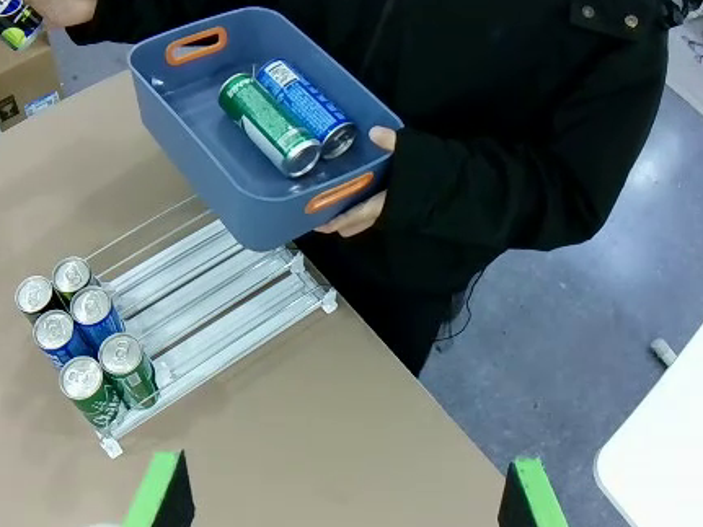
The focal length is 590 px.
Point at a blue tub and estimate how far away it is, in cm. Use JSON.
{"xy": [266, 209], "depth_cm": 53.4}
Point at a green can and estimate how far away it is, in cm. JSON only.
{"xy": [274, 129], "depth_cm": 60.3}
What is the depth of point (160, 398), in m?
0.752
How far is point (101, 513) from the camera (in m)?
0.678
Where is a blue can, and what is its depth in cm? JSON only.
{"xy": [307, 103], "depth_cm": 61.5}
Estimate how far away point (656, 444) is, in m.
0.796
